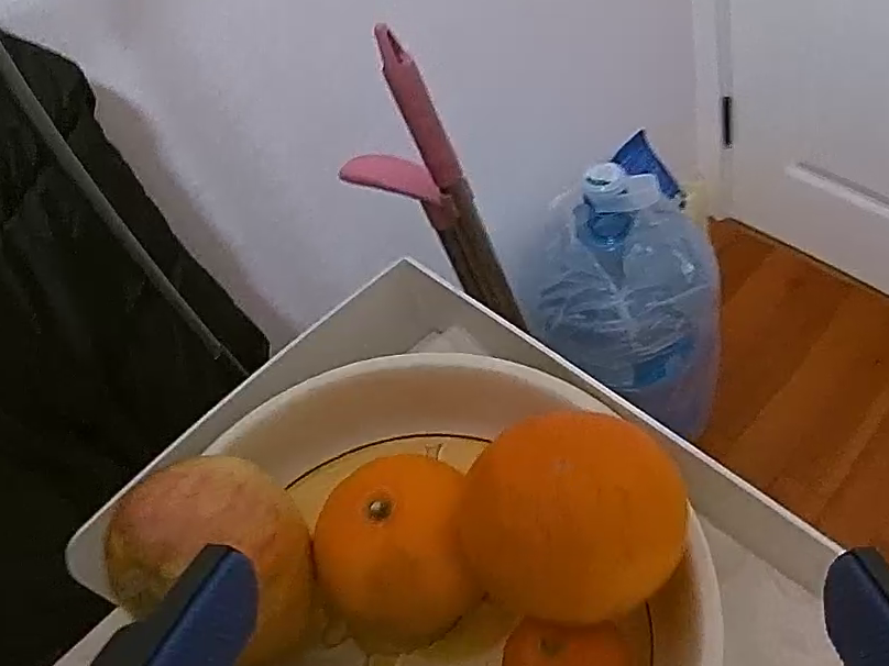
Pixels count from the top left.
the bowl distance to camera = 240 millimetres.
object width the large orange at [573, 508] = 58 millimetres.
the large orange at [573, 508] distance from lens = 157 millimetres.
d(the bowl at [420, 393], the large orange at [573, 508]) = 100 millimetres.
